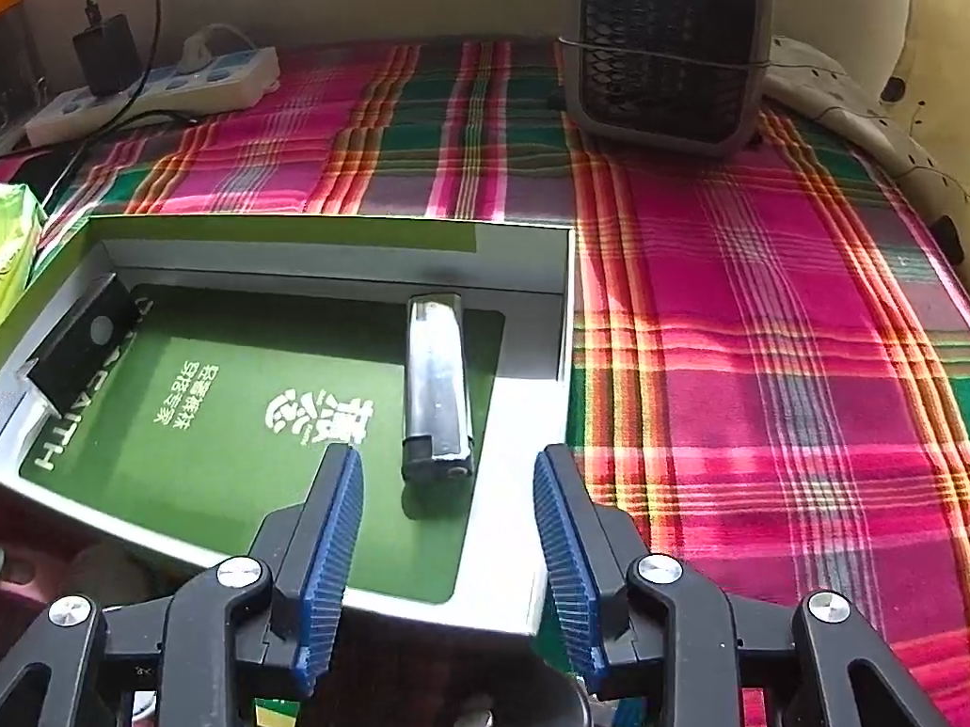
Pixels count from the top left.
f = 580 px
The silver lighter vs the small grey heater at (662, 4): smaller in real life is the silver lighter.
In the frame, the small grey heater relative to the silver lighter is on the right.
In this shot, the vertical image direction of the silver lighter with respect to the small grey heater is down.
